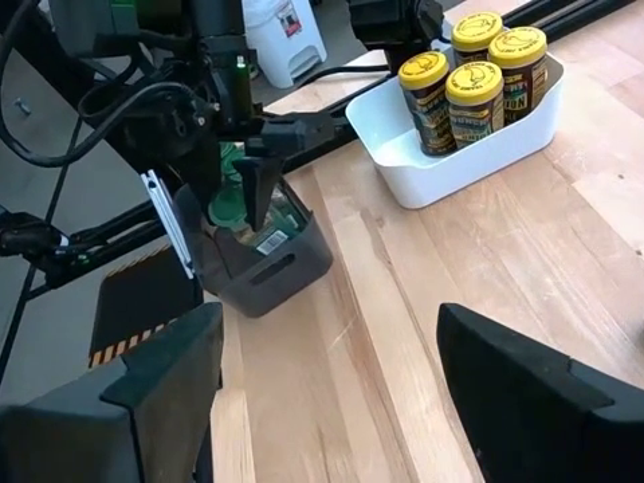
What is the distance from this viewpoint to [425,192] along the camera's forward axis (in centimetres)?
46.9

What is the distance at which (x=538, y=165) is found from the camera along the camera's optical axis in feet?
1.53

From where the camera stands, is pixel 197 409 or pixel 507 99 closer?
pixel 197 409

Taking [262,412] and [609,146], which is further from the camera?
[609,146]

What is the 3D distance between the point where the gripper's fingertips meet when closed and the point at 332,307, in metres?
0.35

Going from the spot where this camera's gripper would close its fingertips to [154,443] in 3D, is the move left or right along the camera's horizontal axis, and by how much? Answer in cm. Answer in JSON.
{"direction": "left", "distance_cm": 2.7}

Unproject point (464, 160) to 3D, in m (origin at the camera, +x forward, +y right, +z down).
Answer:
(0.449, 0.142, -0.081)

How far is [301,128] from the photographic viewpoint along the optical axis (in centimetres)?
29.9

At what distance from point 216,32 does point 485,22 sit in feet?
0.95

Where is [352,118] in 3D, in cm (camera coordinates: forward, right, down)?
(50.7, 3.4, -14.1)

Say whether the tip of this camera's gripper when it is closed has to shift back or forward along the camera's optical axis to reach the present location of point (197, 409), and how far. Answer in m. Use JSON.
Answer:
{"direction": "back", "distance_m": 0.026}

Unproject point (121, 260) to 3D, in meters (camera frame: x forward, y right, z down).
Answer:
(0.658, -0.314, 0.030)

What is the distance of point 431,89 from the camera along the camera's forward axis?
445 mm

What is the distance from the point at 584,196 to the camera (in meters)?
0.43

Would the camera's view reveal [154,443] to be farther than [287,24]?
No

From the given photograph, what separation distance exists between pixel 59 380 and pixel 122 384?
210.5 centimetres

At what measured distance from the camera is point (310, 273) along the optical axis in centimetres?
47.4

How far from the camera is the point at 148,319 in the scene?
1.825 feet

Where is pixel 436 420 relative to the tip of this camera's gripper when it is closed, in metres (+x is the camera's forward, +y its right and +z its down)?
(0.251, 0.090, 0.127)

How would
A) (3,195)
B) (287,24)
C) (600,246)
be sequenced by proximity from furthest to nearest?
(3,195) → (287,24) → (600,246)

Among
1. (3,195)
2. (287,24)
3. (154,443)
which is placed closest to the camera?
(154,443)

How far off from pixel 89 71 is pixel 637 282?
556 millimetres

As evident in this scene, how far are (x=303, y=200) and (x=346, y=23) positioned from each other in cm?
232.8

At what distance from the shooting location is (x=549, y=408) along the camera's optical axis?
2.76 inches

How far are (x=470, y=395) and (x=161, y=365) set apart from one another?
63 mm

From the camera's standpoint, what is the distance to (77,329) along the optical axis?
191.2 centimetres

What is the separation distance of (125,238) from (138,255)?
1.62 inches
